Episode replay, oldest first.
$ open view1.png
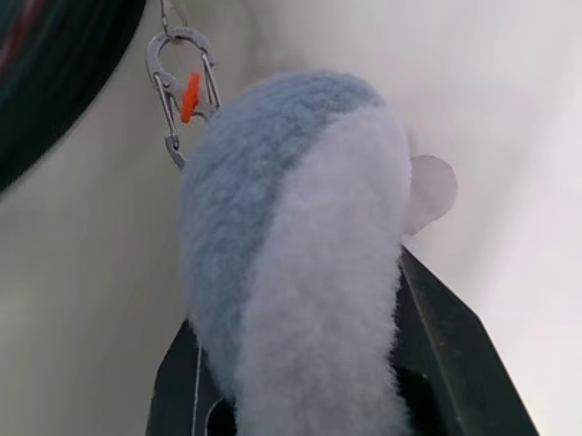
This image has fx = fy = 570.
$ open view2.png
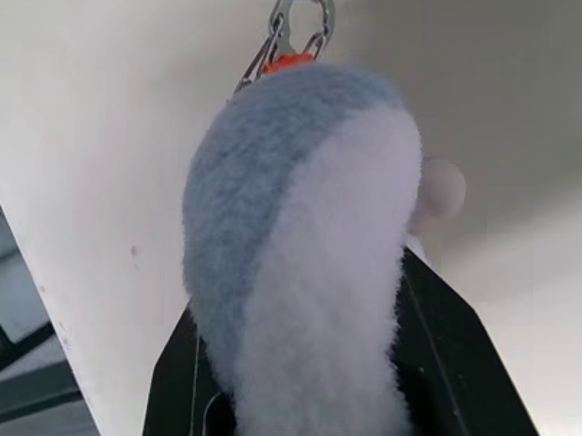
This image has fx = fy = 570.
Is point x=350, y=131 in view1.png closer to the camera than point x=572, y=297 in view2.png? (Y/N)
Y

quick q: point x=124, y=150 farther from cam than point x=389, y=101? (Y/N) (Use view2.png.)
Y

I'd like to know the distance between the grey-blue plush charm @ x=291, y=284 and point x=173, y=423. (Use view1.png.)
2.0 cm

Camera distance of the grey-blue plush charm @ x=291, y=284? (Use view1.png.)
6.2 cm

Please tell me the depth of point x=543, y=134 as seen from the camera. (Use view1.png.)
14.9 cm

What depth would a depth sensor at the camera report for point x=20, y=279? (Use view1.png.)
12.4 cm

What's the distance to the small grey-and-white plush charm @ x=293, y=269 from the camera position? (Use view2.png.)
6.2 cm

